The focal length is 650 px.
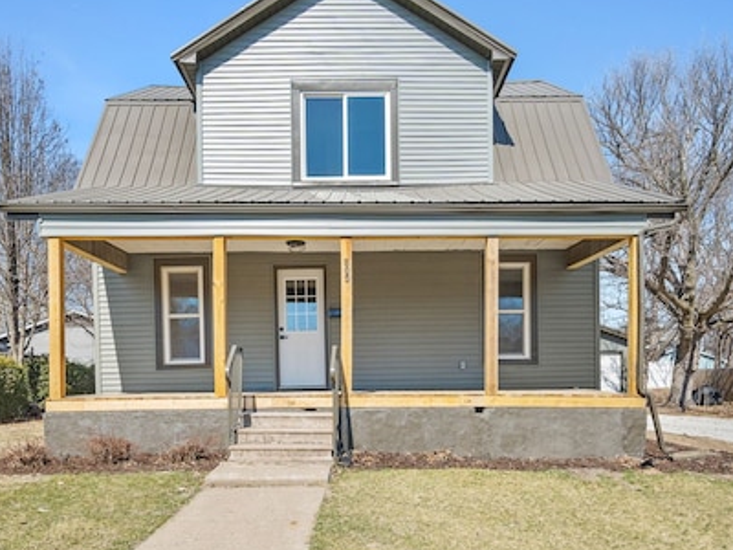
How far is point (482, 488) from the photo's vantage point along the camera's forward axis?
694 centimetres

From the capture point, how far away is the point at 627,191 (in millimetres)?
9795

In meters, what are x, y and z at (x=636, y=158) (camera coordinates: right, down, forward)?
(7.62, -3.32, 19.12)

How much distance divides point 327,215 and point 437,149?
2.92 m

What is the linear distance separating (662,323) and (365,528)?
25796mm

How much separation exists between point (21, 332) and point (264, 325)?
8692 mm

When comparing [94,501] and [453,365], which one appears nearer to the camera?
[94,501]

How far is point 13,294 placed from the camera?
1565cm

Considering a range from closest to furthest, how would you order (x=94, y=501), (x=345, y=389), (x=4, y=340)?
(x=94, y=501) < (x=345, y=389) < (x=4, y=340)

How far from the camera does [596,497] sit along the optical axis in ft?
22.0

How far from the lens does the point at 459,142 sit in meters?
10.8

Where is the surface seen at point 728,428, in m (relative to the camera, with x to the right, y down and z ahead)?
(7.20, 3.05, 13.74)

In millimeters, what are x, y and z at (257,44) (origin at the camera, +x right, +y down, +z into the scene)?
(-1775, -3734, 10418)

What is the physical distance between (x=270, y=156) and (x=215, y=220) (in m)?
2.28

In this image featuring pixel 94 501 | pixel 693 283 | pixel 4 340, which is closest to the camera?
pixel 94 501

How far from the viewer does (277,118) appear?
10.4 metres

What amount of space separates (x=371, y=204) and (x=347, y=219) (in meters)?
0.38

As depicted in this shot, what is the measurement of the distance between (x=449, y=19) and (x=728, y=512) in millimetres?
7829

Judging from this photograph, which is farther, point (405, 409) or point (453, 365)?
point (453, 365)

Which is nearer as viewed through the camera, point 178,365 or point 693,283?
point 178,365

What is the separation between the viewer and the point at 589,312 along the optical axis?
1139 cm

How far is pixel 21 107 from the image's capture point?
16.1m

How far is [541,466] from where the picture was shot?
826cm
